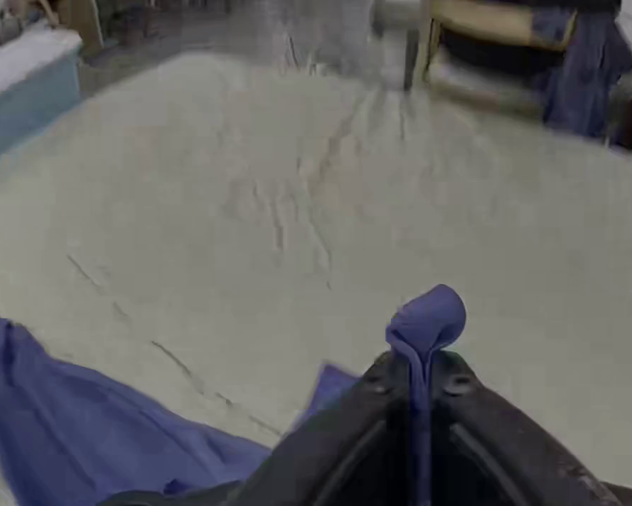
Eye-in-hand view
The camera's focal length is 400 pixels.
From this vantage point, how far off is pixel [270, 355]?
About 43.9 cm

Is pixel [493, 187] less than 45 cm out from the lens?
No

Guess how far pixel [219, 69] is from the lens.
About 102.0 cm

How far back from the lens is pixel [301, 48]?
About 168.0 cm

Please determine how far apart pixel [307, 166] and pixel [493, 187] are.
About 31.2 cm

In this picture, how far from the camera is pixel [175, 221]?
About 60.1 cm

